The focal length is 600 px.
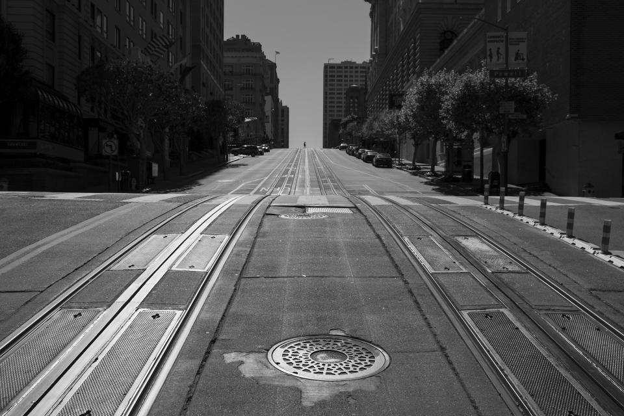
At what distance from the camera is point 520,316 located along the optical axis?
8.45 meters

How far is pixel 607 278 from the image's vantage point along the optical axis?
10.5 m

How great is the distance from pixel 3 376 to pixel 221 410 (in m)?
2.47

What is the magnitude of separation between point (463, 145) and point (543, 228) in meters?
34.6

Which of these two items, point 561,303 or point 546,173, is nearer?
point 561,303

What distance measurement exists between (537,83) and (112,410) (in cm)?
3785

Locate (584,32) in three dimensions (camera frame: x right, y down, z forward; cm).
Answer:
(1512, -974, 3356)

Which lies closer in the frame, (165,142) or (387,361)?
(387,361)

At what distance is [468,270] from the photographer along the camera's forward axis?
419 inches

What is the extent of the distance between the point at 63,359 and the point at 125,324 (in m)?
1.18

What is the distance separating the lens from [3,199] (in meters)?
18.2

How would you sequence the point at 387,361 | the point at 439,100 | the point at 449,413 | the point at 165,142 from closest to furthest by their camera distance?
the point at 449,413, the point at 387,361, the point at 439,100, the point at 165,142

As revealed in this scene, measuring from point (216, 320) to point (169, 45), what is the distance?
150 feet

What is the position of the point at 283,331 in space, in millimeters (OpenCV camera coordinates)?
(-374, 1601, 7805)

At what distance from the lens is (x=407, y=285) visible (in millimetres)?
9789

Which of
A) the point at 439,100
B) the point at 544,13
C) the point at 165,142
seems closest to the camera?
the point at 544,13

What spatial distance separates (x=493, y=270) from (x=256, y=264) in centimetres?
427

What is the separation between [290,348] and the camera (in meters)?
7.25

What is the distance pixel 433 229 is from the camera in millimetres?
14359

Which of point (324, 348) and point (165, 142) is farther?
point (165, 142)

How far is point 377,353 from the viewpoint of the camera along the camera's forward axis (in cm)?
714

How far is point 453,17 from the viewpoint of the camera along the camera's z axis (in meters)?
79.3

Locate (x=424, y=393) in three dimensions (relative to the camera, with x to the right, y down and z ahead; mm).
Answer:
(1139, 1874, 6098)
